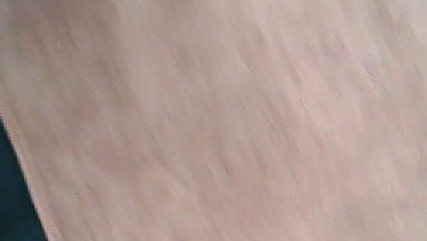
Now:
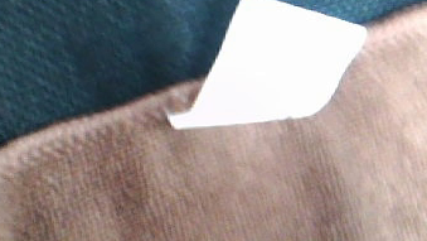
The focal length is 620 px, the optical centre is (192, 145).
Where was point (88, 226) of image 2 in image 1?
out of view
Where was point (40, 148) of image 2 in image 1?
out of view
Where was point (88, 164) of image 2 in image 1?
out of view
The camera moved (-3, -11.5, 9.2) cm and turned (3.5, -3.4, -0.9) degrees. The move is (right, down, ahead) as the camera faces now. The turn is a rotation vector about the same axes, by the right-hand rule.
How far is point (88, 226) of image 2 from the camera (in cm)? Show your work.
Same point in image 1: out of view, so can't triangulate
Depth by eye ≈ 12.4 cm
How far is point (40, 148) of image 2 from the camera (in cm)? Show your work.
Same point in image 1: out of view, so can't triangulate
Depth by eye ≈ 12.0 cm
